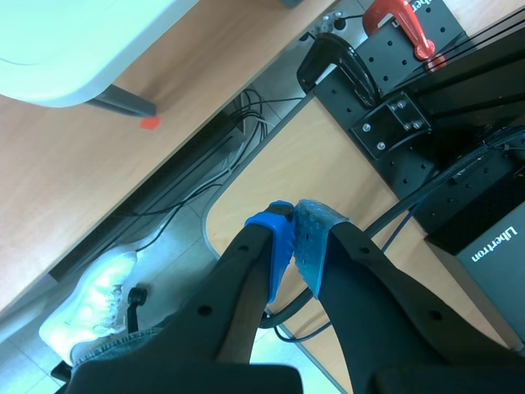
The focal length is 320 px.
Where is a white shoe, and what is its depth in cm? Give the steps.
Position in the image: (86, 316)
Edge pixels: (76, 287), (124, 326)
Size in pixels = sqrt((124 - 76)^2 + (326 - 287)^2) = 62 px
Actual size: about 13.3 cm
Depth = focal length * actual size / size in pixels = 320 * 13.3 / 62 = 68.6 cm
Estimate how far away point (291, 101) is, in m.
1.095
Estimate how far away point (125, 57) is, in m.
0.223
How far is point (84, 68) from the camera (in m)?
0.209
